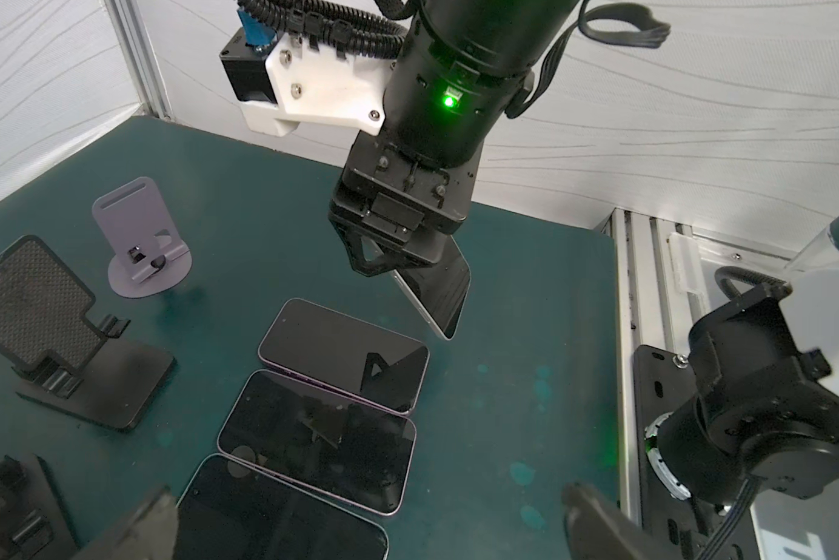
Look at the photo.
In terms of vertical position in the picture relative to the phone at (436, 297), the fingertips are further down.
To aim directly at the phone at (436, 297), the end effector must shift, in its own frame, down.
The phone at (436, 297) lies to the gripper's right.
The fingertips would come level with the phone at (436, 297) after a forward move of 20 centimetres.
